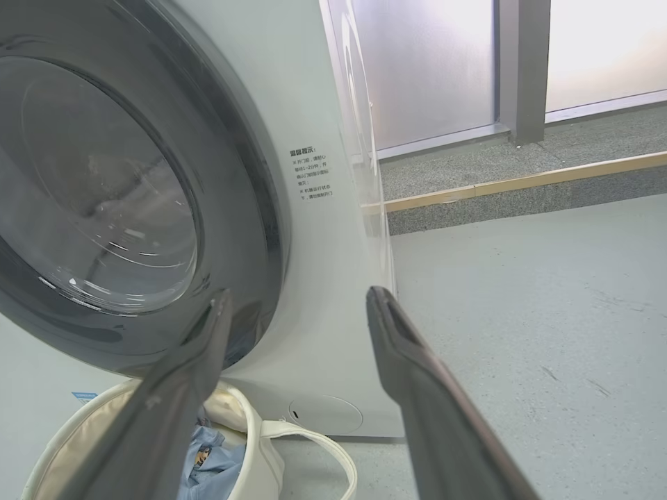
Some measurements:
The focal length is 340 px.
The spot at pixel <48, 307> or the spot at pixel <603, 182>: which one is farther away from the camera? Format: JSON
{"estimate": "spot at pixel <603, 182>"}
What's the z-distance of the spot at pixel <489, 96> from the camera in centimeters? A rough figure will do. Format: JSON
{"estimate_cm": 107}
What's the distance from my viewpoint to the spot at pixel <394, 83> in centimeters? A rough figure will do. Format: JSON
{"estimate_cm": 107}
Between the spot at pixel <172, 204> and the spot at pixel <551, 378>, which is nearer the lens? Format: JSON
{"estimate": "spot at pixel <172, 204>"}
